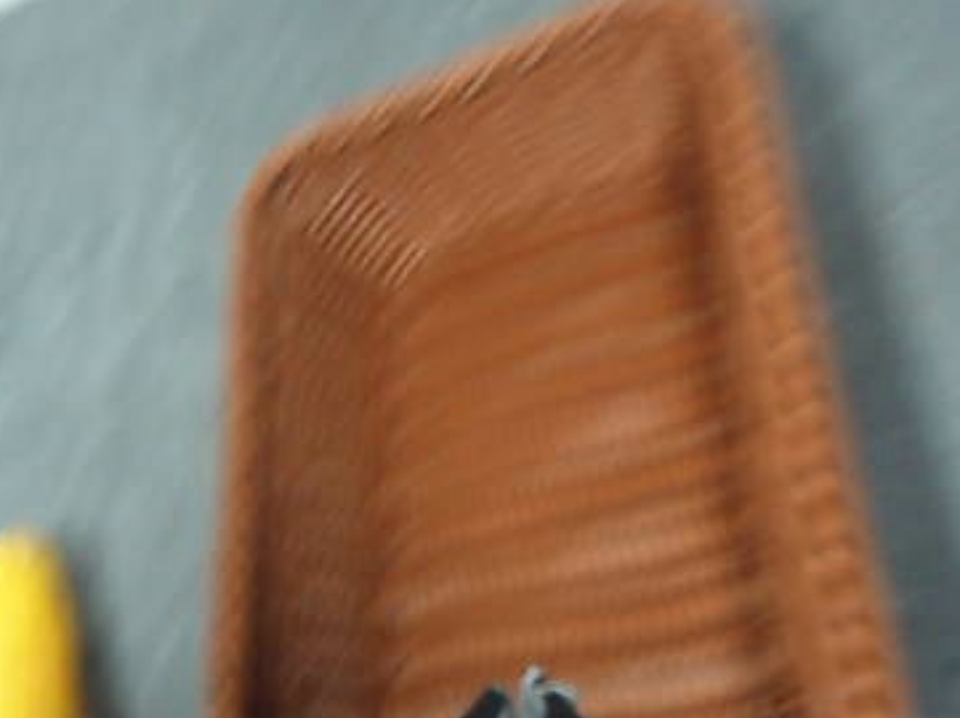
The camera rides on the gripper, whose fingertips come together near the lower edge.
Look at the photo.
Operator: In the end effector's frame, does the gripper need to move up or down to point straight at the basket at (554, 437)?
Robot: Down.
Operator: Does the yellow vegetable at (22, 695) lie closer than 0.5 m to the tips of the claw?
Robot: Yes.
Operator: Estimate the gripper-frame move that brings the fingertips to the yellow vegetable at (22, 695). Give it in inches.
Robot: 7.2 in left; 6.1 in down; 10.3 in forward.
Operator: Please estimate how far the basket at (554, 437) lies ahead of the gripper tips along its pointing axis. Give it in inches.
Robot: Roughly 10.2 in.
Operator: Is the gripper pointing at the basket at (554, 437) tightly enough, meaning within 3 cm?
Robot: No.
